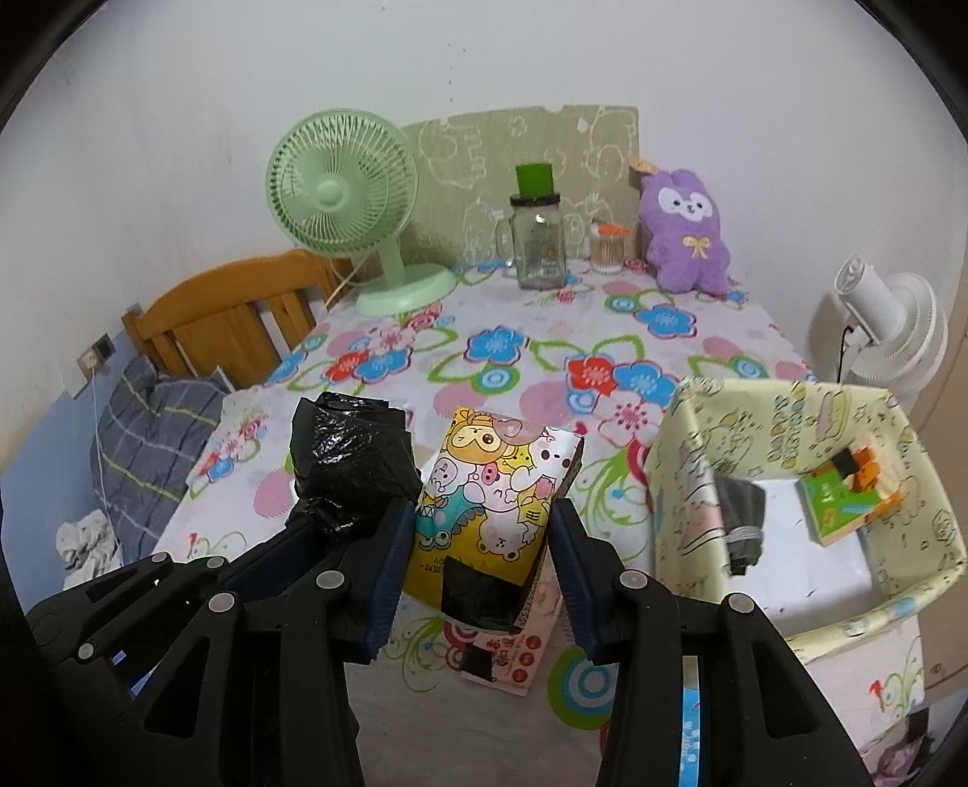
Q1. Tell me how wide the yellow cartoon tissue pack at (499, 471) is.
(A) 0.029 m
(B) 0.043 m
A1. (B) 0.043 m

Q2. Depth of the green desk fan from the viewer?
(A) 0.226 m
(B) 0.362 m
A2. (B) 0.362 m

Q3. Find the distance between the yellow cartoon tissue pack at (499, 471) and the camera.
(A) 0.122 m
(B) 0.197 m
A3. (A) 0.122 m

